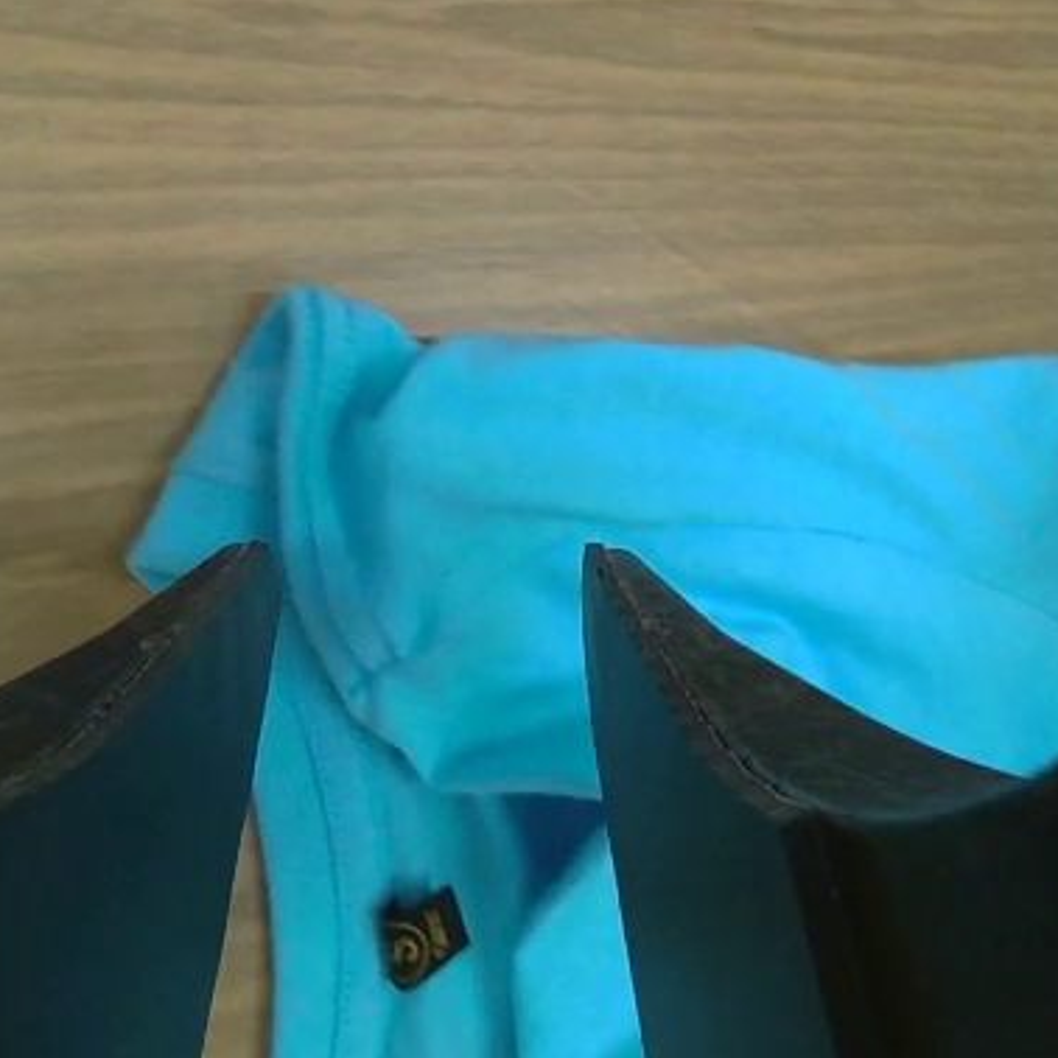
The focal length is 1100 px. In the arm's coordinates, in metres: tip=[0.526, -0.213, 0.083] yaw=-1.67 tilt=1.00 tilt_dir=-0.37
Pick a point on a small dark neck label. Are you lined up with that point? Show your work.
Small dark neck label: pixel (421, 936)
Spot straight below the gripper: (338, 555)
Error right in the picture: about 0.018 m
Error up in the picture: about -0.073 m
Picture right, in the arm's axes = (cos(yaw), sin(yaw)) = (cos(-1.67), sin(-1.67)) = (-0.099, -0.995)
Picture up, in the arm's axes = (-sin(yaw), cos(yaw)) = (0.995, -0.099)
Move = error right * picture right + error up * picture up = 0.018 * (-0.099, -0.995) + (-0.073) * (0.995, -0.099) = (-0.074, -0.011) m
New position = tip + move = (0.526, -0.213) + (-0.074, -0.011) = (0.452, -0.224) m
Distance to move = sqrt((-0.074)^2 + (-0.011)^2) = 0.075 m
Lined up (within 0.02 m)? 0.075 >= 0.02, so no
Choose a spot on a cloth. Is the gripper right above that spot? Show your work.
Cloth: pixel (1042, 558)
Spot straight below the gripper: (338, 555)
Error right in the picture: about 0.174 m
Error up in the picture: about -0.005 m
Picture right, in the arm's axes = (cos(yaw), sin(yaw)) = (cos(-1.67), sin(-1.67)) = (-0.099, -0.995)
Picture up, in the arm's axes = (-sin(yaw), cos(yaw)) = (0.995, -0.099)
Move = error right * picture right + error up * picture up = 0.174 * (-0.099, -0.995) + (-0.005) * (0.995, -0.099) = (-0.022, -0.173) m
New position = tip + move = (0.526, -0.213) + (-0.022, -0.173) = (0.504, -0.386) m
Distance to move = sqrt((-0.022)^2 + (-0.173)^2) = 0.174 m
Lined up (within 0.02 m)? 0.174 >= 0.02, so no
